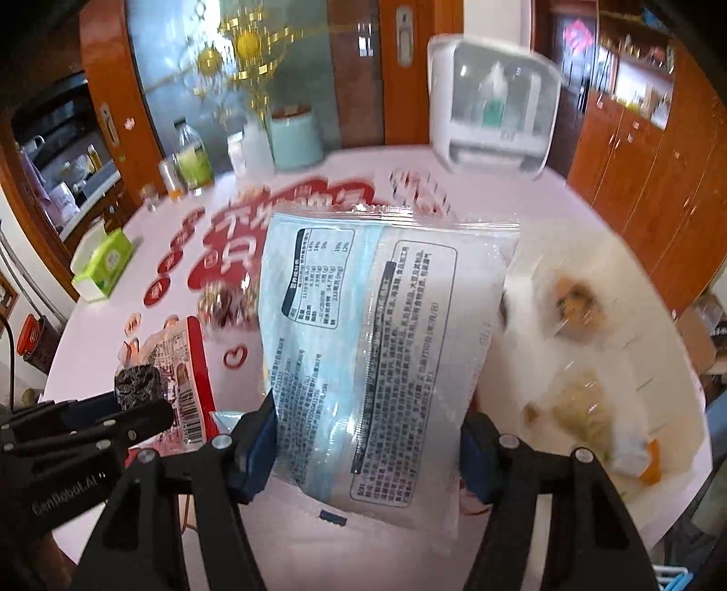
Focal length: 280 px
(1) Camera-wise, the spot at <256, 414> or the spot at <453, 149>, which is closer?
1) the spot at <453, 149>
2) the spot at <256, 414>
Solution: 2)
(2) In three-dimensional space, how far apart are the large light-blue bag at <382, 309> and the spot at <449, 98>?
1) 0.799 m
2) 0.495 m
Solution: 2)
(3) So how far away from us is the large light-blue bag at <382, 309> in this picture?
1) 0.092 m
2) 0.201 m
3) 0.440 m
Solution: 1)
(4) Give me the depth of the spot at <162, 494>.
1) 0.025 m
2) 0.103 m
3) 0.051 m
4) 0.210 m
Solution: 3)
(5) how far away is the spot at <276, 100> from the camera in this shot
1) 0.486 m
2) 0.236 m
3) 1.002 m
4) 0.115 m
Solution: 1)
